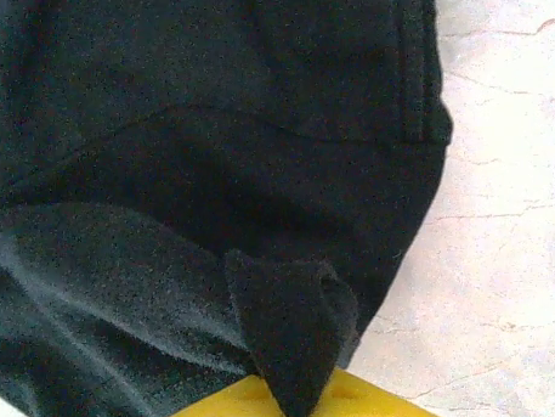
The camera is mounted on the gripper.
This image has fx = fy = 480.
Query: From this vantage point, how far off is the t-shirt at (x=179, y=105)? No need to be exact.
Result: Approx. 7 in.
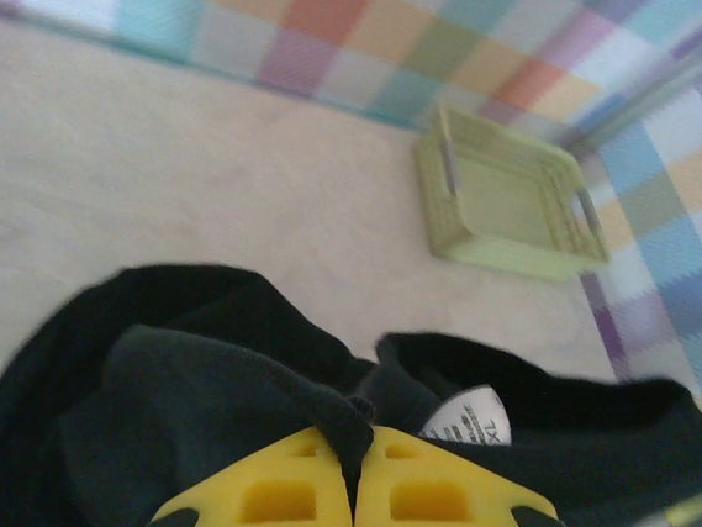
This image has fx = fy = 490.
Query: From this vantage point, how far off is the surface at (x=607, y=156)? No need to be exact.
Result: Approx. 34 in.
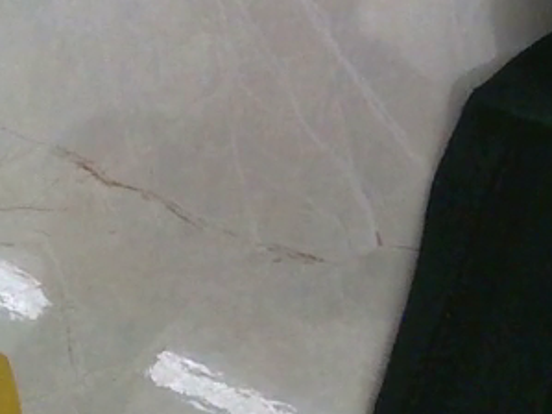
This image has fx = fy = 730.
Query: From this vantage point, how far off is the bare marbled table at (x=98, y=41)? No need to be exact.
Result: Approx. 5 in.
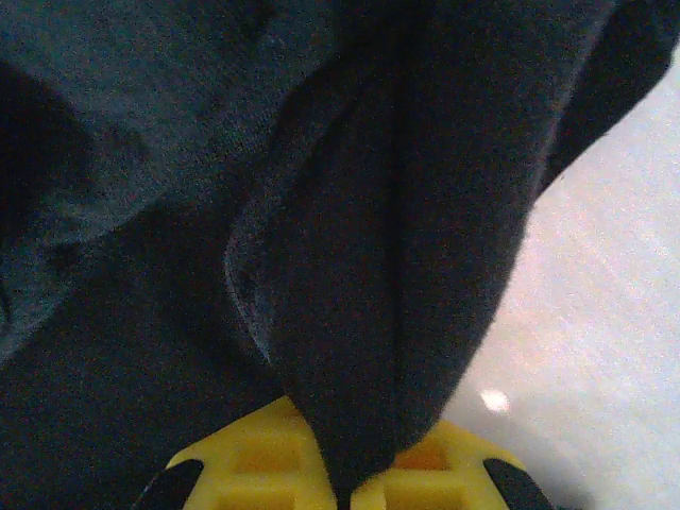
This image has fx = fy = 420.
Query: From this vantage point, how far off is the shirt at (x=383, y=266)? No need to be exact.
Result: Approx. 3 in.
